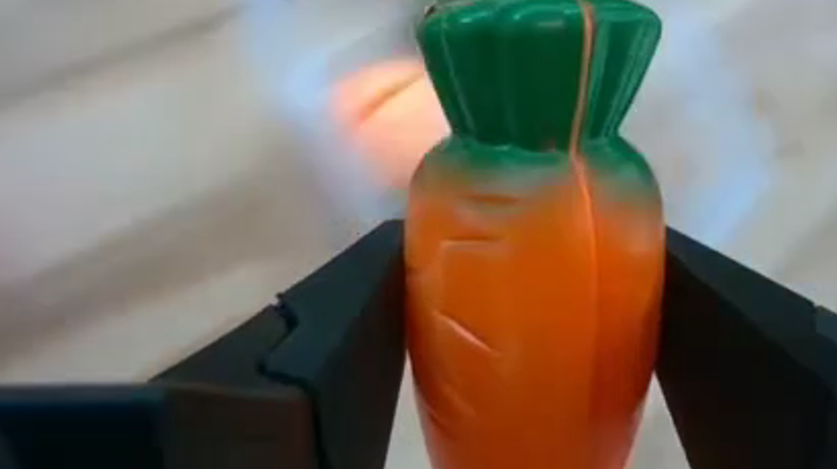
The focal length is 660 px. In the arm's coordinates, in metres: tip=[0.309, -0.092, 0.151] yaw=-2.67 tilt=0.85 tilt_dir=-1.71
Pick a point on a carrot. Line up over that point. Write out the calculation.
Carrot: pixel (535, 227)
Where the gripper would land: (523, 253)
Error right in the image ≈ -0.017 m
Error up in the image ≈ -0.001 m
Image right, in the arm's axes = (cos(yaw), sin(yaw)) = (cos(-2.67), sin(-2.67)) = (-0.891, -0.454)
Image up, in the arm's axes = (-sin(yaw), cos(yaw)) = (0.454, -0.891)
Move = error right · image right + error up · image up = -0.017 · (-0.891, -0.454) + (-0.001) · (0.454, -0.891) = (0.015, 0.009) m
Target = tip + move = (0.309, -0.092) + (0.015, 0.009) = (0.324, -0.083) m
Distance to move = √(0.015² + 0.009²) = 0.017 m
Already lined up (within 0.02 m)? 0.017 < 0.02, so yes
